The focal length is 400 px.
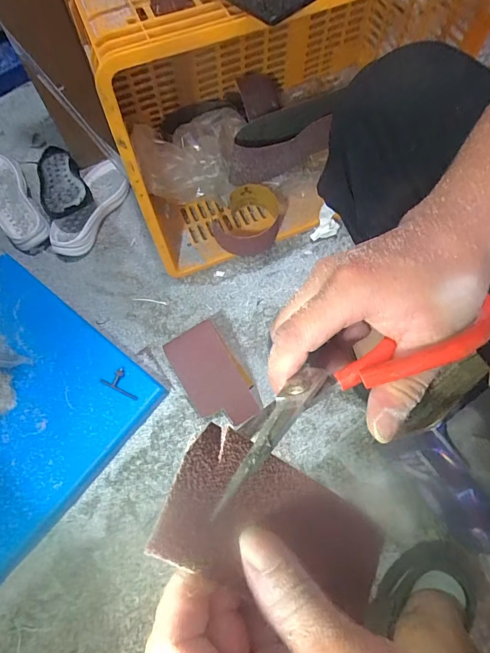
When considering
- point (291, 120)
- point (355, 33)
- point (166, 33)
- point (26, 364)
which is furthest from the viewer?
point (355, 33)

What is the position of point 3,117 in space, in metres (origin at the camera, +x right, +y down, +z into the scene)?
(-0.655, -0.568, 1.039)

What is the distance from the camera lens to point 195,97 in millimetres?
924

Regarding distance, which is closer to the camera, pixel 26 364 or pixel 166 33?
pixel 166 33

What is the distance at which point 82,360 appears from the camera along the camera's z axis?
728 millimetres

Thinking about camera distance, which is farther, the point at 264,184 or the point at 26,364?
the point at 264,184

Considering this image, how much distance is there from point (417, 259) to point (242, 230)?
27.60 inches

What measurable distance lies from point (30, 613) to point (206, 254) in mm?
700

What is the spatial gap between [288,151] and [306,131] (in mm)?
49

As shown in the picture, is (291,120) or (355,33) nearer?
(291,120)

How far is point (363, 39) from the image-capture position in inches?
37.85

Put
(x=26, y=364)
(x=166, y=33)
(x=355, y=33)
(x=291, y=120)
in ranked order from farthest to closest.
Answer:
(x=355, y=33)
(x=291, y=120)
(x=26, y=364)
(x=166, y=33)

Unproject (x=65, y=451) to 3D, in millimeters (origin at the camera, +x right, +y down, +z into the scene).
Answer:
(-307, 212, 664)

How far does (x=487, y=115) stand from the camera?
0.287m

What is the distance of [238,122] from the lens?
87.1cm

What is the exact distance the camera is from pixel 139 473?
69.7 centimetres

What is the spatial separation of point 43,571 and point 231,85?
105.5 cm

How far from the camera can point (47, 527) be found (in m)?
0.647

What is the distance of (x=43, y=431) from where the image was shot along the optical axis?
26.73 inches

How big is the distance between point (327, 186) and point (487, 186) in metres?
0.256

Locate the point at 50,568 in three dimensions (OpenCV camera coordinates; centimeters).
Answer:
(-32.0, 39.7, 63.7)

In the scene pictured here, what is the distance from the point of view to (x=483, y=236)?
0.705 feet

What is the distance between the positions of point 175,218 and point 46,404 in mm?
468
